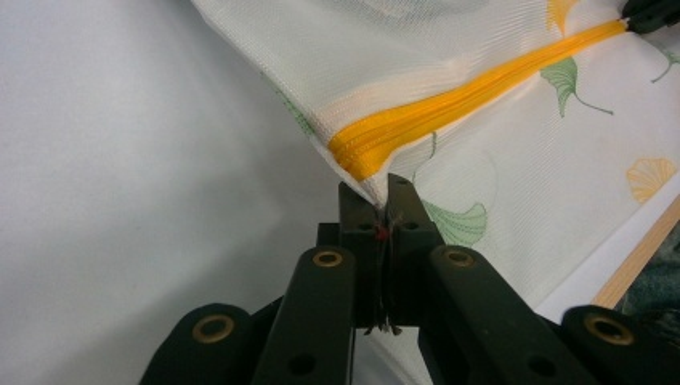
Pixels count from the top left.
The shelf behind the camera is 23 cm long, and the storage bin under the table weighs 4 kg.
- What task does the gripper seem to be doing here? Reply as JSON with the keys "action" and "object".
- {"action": "holding the corner, perhaps to open or close the zipper", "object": "patterned mesh bag"}
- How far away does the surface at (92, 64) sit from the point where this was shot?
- 0.131 meters
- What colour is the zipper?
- Yellow-orange
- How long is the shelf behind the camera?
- The shelf behind the camera is 23 cm long.
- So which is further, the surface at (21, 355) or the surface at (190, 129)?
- the surface at (190, 129)
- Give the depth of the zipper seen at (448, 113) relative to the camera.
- 0.175 meters
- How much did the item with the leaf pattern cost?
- I can't tell its price from the photo.
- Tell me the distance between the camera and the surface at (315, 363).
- 0.050 meters
